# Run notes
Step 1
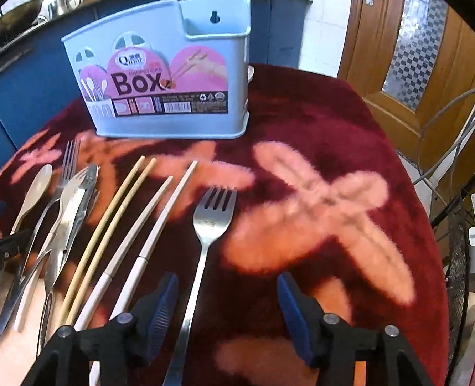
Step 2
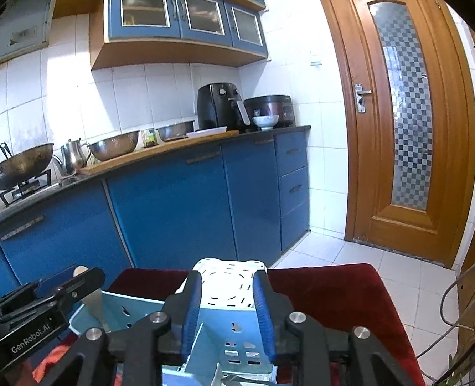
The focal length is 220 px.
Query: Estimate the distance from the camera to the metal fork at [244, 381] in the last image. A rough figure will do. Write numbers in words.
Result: Eighteen centimetres
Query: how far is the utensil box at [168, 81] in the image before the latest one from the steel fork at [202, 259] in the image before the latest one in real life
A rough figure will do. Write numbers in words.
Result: Fifteen centimetres
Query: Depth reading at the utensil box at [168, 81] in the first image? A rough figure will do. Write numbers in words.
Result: Seventeen centimetres
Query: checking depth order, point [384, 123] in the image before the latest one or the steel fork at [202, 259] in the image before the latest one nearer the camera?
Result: The steel fork at [202, 259] in the image before the latest one
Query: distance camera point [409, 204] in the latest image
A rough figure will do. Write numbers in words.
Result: One hundred four centimetres
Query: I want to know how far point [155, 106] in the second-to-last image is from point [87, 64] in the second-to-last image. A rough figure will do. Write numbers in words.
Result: Nine centimetres
